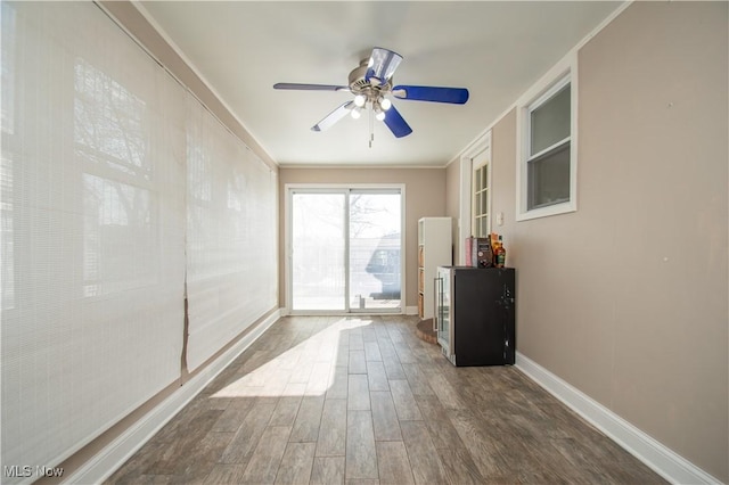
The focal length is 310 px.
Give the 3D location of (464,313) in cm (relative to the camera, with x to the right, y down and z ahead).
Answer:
(87, 62, 272)

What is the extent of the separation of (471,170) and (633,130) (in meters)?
2.60

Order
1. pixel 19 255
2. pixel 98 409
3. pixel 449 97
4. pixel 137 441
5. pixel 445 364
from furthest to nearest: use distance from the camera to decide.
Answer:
1. pixel 445 364
2. pixel 449 97
3. pixel 137 441
4. pixel 98 409
5. pixel 19 255

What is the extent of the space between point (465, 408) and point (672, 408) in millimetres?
1024

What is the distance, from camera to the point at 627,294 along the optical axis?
166 cm

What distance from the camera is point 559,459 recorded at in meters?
1.55

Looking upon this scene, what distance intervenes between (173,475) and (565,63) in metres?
3.31

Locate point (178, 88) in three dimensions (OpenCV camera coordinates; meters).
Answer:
(-1.22, -1.01, 2.04)

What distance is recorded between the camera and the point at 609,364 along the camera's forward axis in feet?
5.81

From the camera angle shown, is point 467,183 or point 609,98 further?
point 467,183

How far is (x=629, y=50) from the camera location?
1.65 m

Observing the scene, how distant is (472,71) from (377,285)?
3.39 metres

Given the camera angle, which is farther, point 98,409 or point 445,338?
point 445,338

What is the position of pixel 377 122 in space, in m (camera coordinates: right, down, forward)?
(0.13, -1.23, 3.19)

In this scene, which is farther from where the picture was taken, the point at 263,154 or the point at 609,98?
the point at 263,154

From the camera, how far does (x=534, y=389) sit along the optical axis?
90.6 inches

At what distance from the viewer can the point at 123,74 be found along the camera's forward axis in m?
1.55

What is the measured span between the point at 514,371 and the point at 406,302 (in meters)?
2.41

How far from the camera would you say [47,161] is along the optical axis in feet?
3.85

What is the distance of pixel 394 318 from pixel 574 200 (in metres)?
3.17

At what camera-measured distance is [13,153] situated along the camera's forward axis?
1.06 meters

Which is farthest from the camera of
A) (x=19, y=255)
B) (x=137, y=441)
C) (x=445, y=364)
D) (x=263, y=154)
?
(x=263, y=154)

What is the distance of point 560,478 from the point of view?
4.66 feet
